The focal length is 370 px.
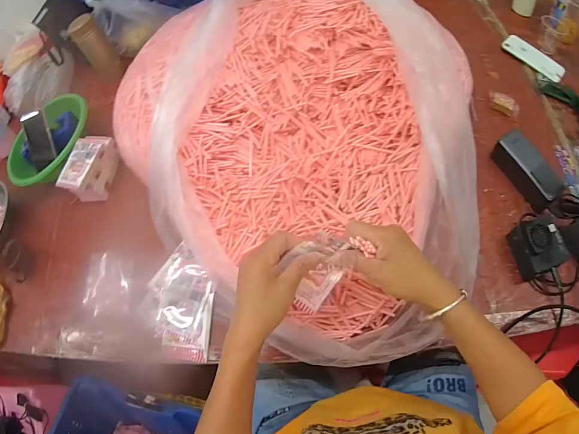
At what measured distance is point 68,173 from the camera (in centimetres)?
58.3

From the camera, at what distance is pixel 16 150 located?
25.69 inches

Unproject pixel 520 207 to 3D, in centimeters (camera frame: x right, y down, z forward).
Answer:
(37.1, -2.4, 50.6)

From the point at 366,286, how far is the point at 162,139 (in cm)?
35.3

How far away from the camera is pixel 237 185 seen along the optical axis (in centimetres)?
53.1

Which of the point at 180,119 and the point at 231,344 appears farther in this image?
the point at 180,119

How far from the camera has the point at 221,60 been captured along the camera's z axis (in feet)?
1.73

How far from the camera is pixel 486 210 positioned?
51.3 centimetres

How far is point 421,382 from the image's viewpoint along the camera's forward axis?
21.75 inches

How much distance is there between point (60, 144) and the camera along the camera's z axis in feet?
2.08

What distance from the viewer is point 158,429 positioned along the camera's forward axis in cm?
74.2

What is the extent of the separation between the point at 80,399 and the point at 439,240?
0.79 metres

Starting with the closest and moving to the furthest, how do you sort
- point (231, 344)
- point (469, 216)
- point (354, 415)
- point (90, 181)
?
1. point (231, 344)
2. point (354, 415)
3. point (469, 216)
4. point (90, 181)

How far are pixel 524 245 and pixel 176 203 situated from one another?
50.0 centimetres

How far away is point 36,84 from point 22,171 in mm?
349

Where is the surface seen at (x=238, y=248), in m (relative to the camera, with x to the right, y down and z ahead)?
(-0.070, 0.042, 0.500)

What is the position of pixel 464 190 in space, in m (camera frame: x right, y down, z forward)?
(0.225, -0.038, 0.435)

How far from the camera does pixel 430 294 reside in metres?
0.35

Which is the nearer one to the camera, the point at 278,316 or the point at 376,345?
the point at 278,316

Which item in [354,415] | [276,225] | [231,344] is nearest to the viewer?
[231,344]

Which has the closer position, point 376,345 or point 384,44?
point 376,345

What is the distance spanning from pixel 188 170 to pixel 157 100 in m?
0.13

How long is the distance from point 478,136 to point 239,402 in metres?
0.55
